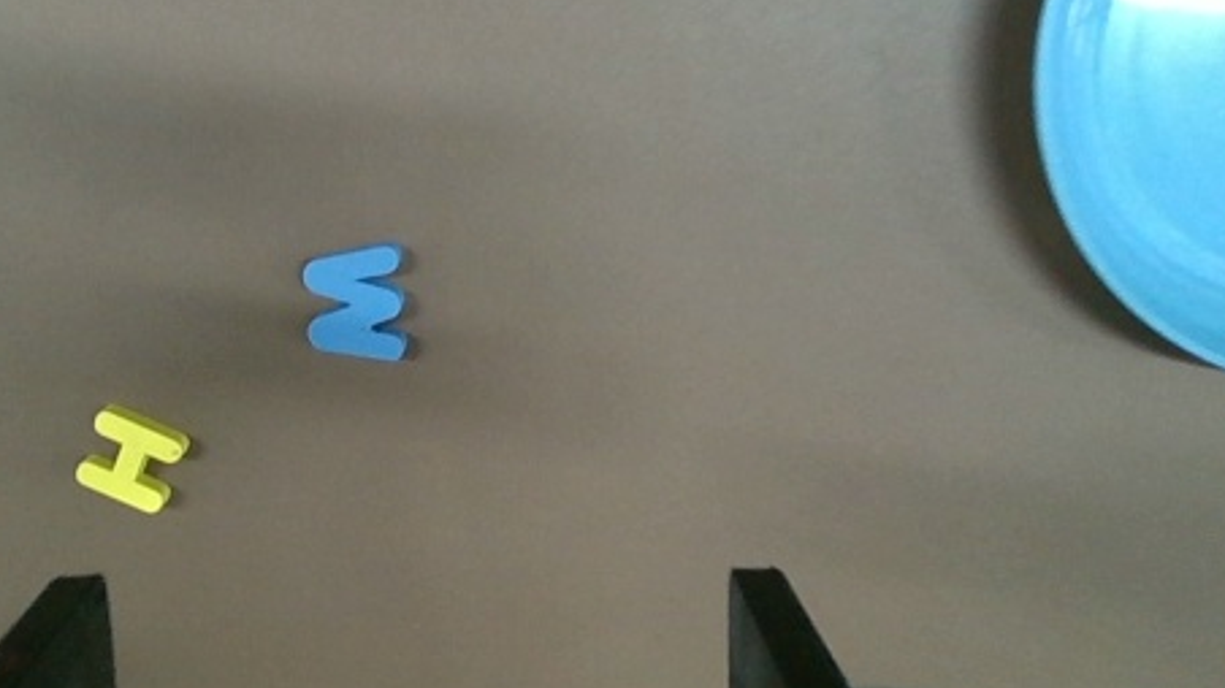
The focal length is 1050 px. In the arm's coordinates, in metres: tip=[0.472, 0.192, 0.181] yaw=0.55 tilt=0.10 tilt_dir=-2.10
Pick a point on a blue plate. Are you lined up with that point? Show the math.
Blue plate: at (1193, 71)
Where the gripper would land: (503, 294)
Error right in the picture ~ 0.208 m
Error up in the picture ~ 0.072 m
Picture right, in the arm's axes = (cos(yaw), sin(yaw)) = (cos(0.55), sin(0.55)) = (0.853, 0.523)
Picture up, in the arm's axes = (-sin(yaw), cos(yaw)) = (-0.523, 0.853)
Move = error right * picture right + error up * picture up = 0.208 * (0.853, 0.523) + 0.072 * (-0.523, 0.853) = (0.140, 0.170) m
New position = tip + move = (0.472, 0.192) + (0.140, 0.170) = (0.612, 0.362) m
Length of the move = sqrt(0.140**2 + 0.170**2) = 0.220 m
Lined up (within 0.02 m)? 0.220 >= 0.02, so no
